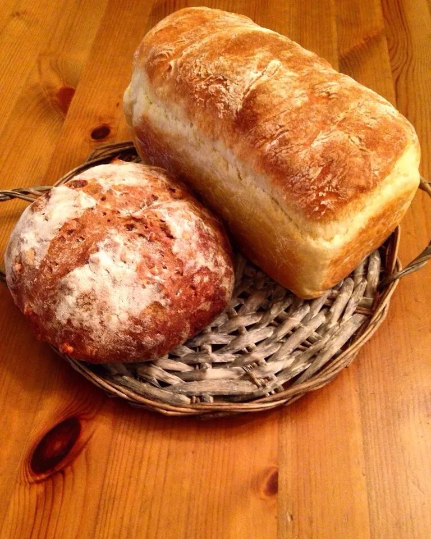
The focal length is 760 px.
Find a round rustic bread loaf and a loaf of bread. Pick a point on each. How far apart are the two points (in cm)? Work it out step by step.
Round rustic bread loaf: at (119, 264), depth ≈ 52.8 cm
Loaf of bread: at (272, 144), depth ≈ 52.0 cm
Offset in the image plane ≈ 13.4 cm
Depth offset = 52.8 − 52.0 = 0.8 cm
Straight-line distance = √(offset in the image plane² + depth offset²) = √(13.4² + 0.8²) = 13.4 cm
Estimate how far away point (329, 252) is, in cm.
52.0
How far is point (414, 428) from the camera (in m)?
0.540
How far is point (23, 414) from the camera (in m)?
0.558
